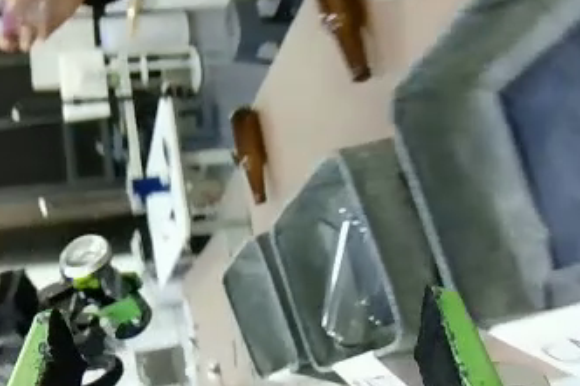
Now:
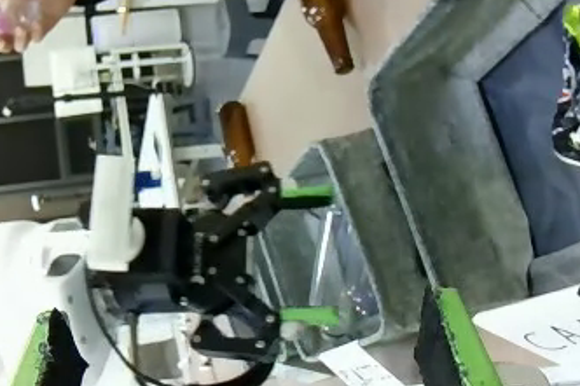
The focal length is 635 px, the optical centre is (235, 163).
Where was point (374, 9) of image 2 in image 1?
[393, 17]
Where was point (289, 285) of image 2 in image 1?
[302, 294]
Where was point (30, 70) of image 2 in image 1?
[38, 71]
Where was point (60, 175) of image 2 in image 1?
[67, 178]
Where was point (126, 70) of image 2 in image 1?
[134, 73]
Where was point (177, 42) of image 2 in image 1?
[185, 46]
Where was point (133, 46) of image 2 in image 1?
[141, 49]
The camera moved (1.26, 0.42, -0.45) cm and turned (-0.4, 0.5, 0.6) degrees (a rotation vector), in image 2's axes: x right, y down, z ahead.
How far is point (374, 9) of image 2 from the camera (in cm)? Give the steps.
In image 1: (393, 17)
Lens distortion: too large to triangulate
Depth ~ 70.7 cm
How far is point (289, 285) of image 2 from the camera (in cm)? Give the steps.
In image 1: (302, 294)
Lens distortion: small
Corrected for the turn = (302, 294) rotated by (0.4, -0.5, -0.6) degrees = (298, 289)
Parallax in x = 298 - 289 = 9 px, too small to triangulate
Depth ~ 85.2 cm
